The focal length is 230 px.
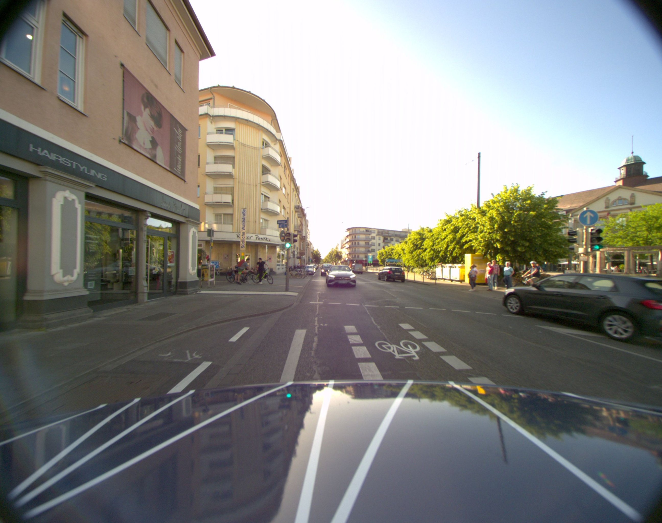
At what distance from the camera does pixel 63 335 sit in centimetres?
476

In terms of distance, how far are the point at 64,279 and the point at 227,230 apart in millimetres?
19887

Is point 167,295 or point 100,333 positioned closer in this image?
point 100,333

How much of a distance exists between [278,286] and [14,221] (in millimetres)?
11155

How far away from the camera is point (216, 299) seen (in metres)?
9.59

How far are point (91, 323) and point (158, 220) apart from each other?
4226 mm

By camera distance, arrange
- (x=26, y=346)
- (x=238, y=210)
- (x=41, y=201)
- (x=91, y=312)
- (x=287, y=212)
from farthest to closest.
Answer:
(x=287, y=212) > (x=238, y=210) > (x=91, y=312) > (x=41, y=201) > (x=26, y=346)

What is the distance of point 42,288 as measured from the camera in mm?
4687

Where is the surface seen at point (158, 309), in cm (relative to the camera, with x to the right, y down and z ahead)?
(-553, 144, 738)

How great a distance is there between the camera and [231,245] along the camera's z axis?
26.4m

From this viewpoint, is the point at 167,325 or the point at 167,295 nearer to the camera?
the point at 167,325

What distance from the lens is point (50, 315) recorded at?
476 cm

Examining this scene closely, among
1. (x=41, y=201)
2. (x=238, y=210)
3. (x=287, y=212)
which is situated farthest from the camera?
(x=287, y=212)

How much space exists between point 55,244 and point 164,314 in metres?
2.84

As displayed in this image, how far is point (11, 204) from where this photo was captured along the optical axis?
4.44 metres

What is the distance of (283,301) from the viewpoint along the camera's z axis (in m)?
9.92

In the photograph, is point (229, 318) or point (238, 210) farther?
point (238, 210)

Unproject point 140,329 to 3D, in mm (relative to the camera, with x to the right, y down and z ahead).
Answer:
(-4428, 1509, 5374)

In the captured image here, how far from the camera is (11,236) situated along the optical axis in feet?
15.1

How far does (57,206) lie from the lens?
15.9 ft

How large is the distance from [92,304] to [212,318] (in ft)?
9.95

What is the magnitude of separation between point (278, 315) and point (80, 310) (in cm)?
460

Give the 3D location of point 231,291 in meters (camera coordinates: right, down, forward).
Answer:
(-5.33, 1.43, 12.32)
